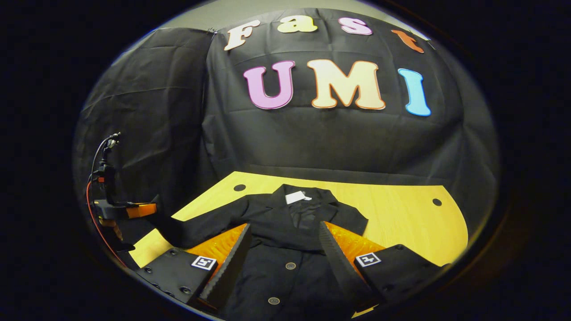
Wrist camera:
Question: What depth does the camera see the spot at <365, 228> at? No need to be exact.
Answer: approx. 32 cm

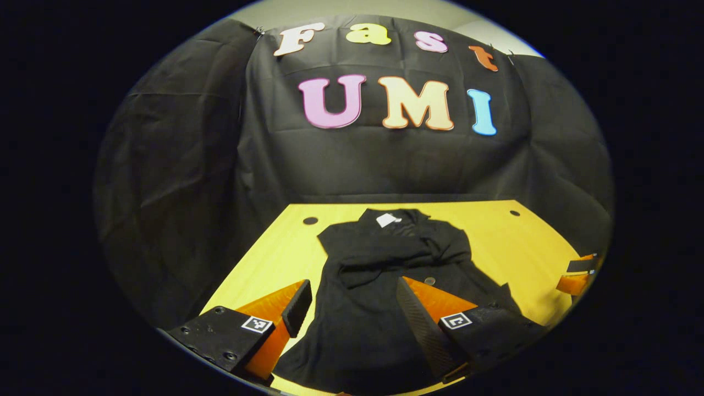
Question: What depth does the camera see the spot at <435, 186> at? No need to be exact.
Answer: approx. 80 cm

